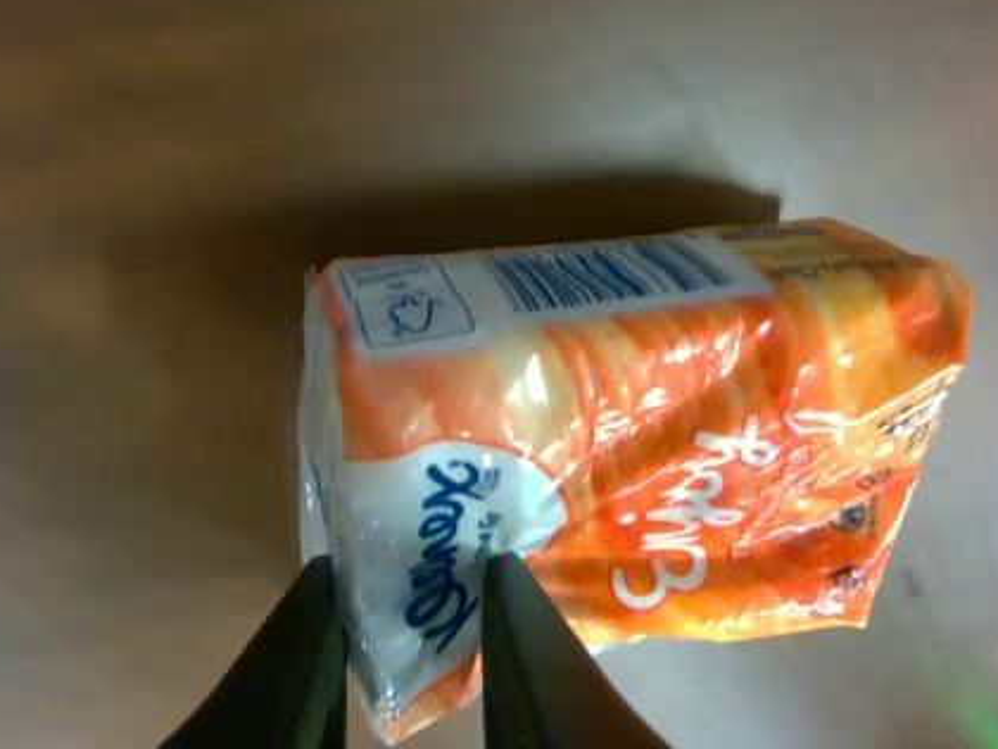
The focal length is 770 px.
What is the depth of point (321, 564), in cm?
8.8
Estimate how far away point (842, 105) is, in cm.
10.5
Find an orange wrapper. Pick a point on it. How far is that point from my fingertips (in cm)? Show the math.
Where the fingertips would meet: pixel (411, 595), depth ≈ 9.5 cm
Orange wrapper: pixel (638, 407), depth ≈ 7.8 cm
Ahead = object depth − fingertip depth = 7.8 − 9.5 = -1.7 cm
Right of the fingertips ≈ 2.3 cm
Down from the fingertips ≈ -2.5 cm
Distance = √(ahead² + right² + down²) = √((-1.7)² + 2.3² + (-2.5)²) = 3.8 cm
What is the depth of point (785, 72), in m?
0.10
